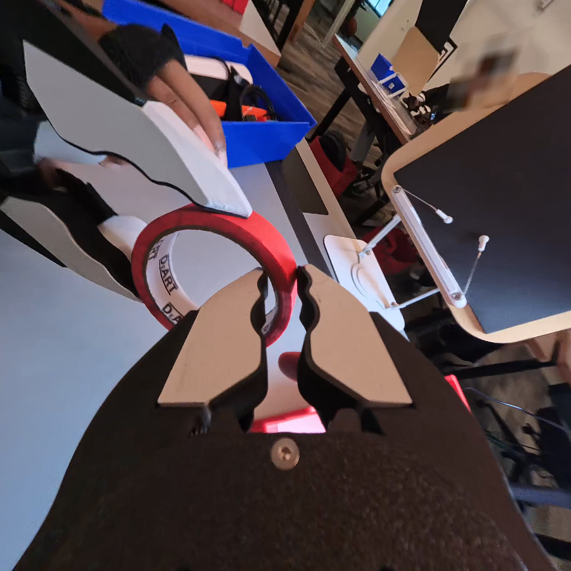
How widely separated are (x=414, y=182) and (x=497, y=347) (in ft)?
6.226

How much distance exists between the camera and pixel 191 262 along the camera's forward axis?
0.311m

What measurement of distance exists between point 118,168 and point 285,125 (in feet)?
0.885

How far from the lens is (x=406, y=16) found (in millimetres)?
3703

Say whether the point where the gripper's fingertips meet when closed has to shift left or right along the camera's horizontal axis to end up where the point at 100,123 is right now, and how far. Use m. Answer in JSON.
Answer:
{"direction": "left", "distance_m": 0.072}

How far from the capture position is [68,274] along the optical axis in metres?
0.233

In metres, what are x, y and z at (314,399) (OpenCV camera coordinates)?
(0.009, 0.035, 0.073)

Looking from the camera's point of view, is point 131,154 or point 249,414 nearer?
point 131,154

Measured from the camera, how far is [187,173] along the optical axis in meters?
0.100

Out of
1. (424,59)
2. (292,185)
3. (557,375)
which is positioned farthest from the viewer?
(557,375)

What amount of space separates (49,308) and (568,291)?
55.8cm

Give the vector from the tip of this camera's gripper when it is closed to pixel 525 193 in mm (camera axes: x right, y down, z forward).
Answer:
(321, -114, 175)

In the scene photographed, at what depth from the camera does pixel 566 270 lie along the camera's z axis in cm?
29.2

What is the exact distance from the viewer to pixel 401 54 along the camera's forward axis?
164.0 cm

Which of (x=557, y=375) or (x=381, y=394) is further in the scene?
(x=557, y=375)

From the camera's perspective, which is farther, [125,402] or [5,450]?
[5,450]

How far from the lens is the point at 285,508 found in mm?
42

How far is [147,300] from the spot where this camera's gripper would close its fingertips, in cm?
8.5

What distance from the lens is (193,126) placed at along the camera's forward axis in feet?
0.386

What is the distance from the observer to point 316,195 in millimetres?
566

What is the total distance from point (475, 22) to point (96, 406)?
5.760 meters

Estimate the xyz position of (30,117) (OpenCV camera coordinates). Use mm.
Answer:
(-111, -74, 105)

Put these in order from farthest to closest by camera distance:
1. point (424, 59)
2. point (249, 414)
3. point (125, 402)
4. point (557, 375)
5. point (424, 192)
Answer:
point (557, 375) > point (424, 59) > point (424, 192) > point (249, 414) > point (125, 402)

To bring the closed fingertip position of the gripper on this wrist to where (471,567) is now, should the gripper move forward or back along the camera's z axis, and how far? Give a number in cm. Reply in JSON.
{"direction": "back", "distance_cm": 10.7}

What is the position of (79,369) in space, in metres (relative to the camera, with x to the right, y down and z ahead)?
(-0.178, 0.073, 0.207)

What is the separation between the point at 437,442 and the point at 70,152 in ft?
0.641

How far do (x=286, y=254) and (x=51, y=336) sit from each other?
0.226 meters
